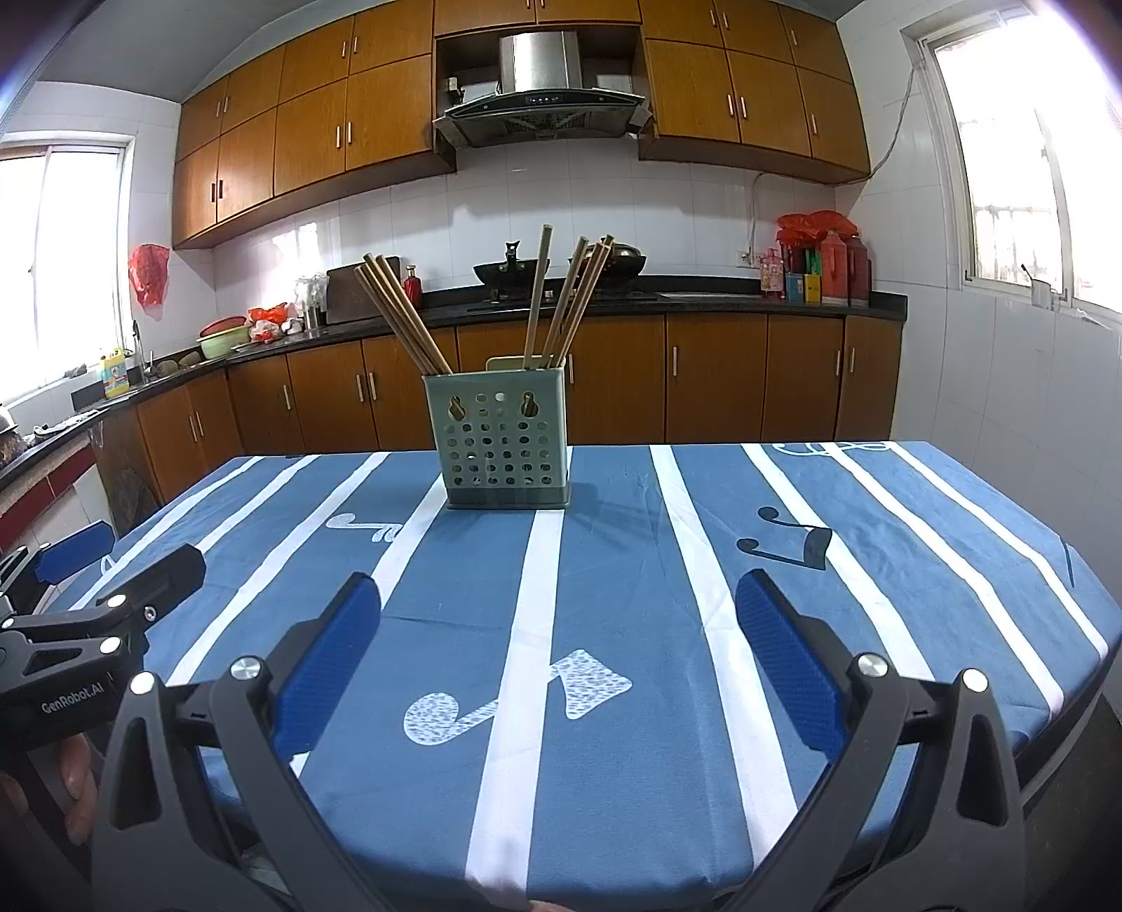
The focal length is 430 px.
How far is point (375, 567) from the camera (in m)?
0.347
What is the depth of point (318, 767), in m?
0.164
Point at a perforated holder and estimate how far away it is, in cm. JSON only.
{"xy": [496, 419], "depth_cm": 39.9}
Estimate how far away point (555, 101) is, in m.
1.241
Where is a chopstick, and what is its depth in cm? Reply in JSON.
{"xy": [551, 340], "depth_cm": 35.4}
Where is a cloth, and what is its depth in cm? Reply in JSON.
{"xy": [559, 717], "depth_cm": 21.0}
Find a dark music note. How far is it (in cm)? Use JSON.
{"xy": [815, 543], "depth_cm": 33.8}
